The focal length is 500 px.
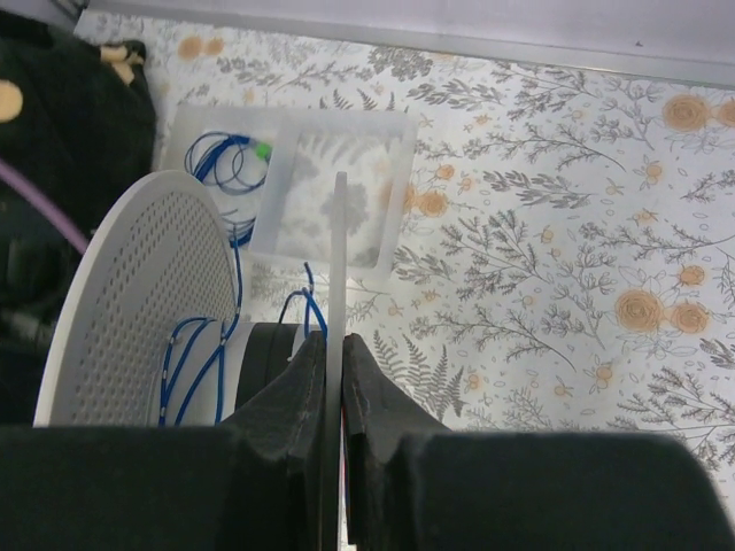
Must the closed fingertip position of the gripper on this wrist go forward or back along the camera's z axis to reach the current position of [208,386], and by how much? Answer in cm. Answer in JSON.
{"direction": "forward", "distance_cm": 2.0}

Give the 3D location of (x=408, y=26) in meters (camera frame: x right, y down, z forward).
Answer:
(0.048, -0.299, 0.601)

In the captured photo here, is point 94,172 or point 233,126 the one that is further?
point 233,126

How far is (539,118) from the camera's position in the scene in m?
0.537

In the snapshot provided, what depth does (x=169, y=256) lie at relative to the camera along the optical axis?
0.169 metres

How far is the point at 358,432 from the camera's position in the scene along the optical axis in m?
0.075

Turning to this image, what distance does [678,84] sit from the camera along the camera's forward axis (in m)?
0.511

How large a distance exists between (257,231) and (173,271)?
1.248 feet

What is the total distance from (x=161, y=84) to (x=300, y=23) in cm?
21.5

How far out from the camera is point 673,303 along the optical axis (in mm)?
466

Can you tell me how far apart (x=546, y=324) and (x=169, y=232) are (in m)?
0.405

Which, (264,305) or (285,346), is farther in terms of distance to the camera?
(264,305)

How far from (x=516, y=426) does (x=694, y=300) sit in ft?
0.645

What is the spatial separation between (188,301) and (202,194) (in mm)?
44

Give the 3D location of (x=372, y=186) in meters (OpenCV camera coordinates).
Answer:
(0.005, -0.101, 0.567)

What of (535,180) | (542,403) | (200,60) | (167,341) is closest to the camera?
(167,341)

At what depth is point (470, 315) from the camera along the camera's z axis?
0.508 metres

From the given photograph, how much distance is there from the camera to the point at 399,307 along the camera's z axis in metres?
0.529

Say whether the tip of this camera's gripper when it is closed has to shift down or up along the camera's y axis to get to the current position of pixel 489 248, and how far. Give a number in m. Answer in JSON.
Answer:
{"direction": "up", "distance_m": 0.048}

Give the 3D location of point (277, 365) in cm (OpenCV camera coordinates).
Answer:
(-3.2, 3.1, 17.1)

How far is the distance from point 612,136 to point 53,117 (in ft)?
1.911

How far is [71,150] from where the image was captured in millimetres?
523

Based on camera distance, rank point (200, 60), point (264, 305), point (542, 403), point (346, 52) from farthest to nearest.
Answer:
1. point (200, 60)
2. point (346, 52)
3. point (264, 305)
4. point (542, 403)

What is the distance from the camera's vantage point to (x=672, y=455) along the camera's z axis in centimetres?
3.4

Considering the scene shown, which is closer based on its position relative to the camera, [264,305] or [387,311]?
[387,311]

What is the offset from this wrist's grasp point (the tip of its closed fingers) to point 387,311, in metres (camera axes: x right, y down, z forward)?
(0.030, 0.019, 0.382)

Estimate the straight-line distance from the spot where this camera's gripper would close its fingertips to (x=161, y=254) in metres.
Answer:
0.067
